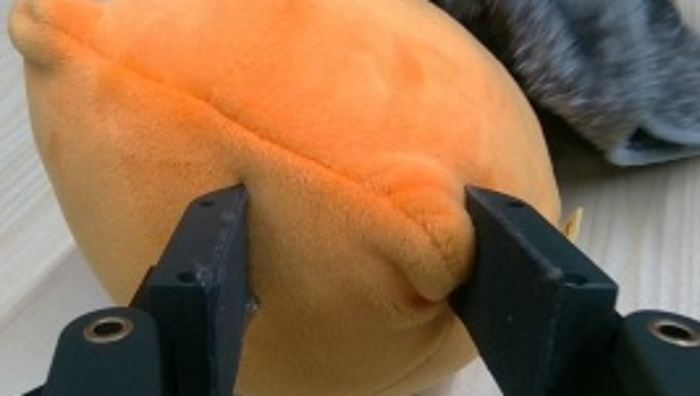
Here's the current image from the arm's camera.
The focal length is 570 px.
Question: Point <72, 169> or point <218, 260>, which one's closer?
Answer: point <218, 260>

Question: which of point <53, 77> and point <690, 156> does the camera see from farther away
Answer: point <690, 156>

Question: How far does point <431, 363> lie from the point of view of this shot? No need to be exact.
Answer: 107 mm

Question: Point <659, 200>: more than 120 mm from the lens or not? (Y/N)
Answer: Y

